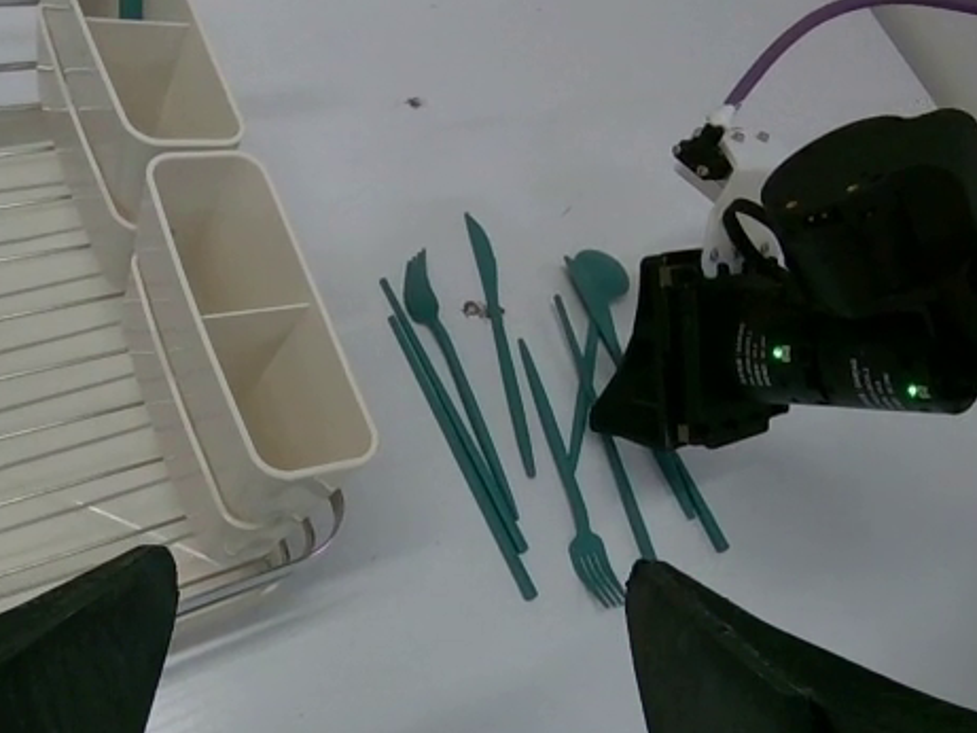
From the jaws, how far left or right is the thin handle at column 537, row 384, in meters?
Right: 0.070 meters.

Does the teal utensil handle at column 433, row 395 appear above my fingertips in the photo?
Yes.

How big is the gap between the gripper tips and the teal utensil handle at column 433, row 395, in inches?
13.9 inches.

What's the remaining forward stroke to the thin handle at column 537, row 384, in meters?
0.294 meters.

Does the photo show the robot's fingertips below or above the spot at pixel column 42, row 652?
Above.

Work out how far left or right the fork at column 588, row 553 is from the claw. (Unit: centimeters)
Right: 9.7 centimeters.

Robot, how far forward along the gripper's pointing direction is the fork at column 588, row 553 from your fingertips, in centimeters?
19.5 centimeters.

